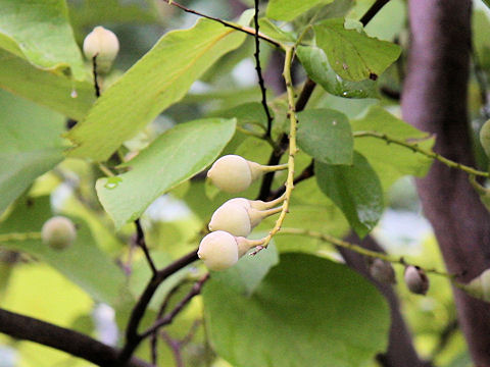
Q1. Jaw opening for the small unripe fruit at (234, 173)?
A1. To fit around the small unripe fruit at (234, 173), the fingers should spread 0.5in.

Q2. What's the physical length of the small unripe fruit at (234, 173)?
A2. End to end, the small unripe fruit at (234, 173) spans about 0.7in.

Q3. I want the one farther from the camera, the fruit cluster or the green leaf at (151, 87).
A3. Checking the fruit cluster against the green leaf at (151, 87), the farther from the camera turns out to be the green leaf.

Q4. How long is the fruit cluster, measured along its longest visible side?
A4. The estimate for the length of the fruit cluster is 1.4in.

